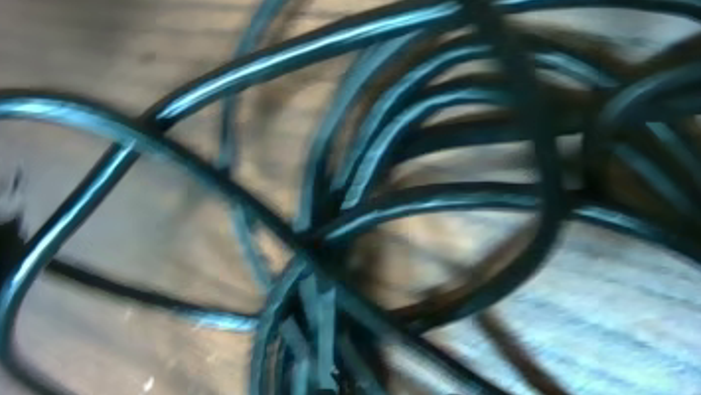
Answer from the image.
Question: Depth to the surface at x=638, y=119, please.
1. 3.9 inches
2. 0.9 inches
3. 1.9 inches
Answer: 1

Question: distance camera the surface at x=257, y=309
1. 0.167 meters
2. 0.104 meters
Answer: 1

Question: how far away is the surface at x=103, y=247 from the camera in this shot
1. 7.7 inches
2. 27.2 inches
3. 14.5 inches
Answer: 1

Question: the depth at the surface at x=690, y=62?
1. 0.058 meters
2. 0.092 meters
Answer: 2

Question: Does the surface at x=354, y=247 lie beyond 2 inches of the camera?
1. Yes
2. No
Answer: 1

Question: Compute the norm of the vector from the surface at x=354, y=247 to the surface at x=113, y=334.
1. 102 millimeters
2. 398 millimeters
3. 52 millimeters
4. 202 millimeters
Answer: 1

